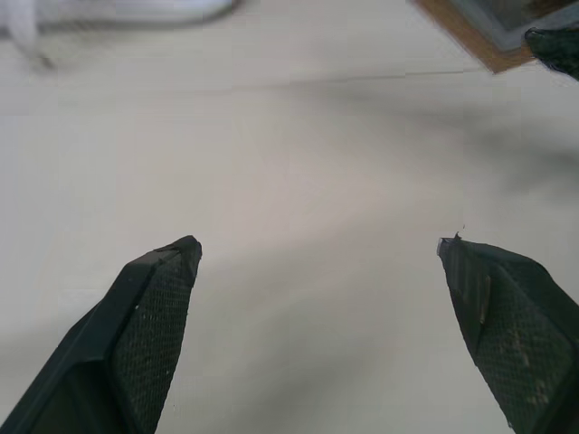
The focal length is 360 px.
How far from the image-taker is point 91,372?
0.056m

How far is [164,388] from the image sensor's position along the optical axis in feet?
0.253

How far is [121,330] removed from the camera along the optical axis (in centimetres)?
6.0

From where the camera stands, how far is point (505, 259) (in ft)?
0.244

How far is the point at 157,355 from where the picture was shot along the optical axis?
7.4 cm

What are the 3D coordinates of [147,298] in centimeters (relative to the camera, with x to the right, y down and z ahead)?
(-2.8, 1.6, 6.9)

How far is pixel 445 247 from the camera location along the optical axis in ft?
0.323

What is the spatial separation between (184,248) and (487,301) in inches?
2.89

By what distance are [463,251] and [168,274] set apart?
70 millimetres

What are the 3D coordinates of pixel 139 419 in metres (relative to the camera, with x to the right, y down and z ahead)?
(-0.028, 0.038, 0.066)

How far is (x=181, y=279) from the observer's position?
0.090 meters

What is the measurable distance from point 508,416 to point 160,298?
7.4 cm

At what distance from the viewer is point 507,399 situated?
0.070 m

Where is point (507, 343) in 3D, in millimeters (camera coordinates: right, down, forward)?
(43, 25, 70)

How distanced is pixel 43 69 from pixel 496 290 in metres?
0.281

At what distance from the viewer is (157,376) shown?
0.242ft

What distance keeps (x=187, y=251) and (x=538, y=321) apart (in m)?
0.079

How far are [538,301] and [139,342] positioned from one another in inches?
2.88
